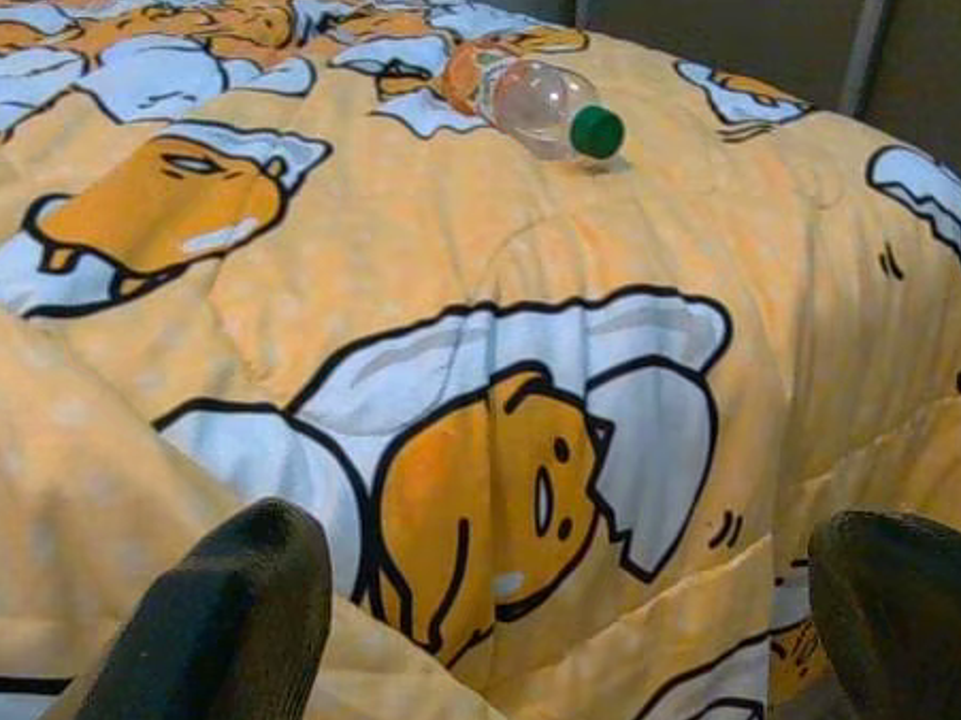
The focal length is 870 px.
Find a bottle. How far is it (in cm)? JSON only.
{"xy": [540, 103], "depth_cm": 55.3}
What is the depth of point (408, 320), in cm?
40.3
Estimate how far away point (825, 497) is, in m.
0.554
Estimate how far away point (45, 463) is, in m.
0.283
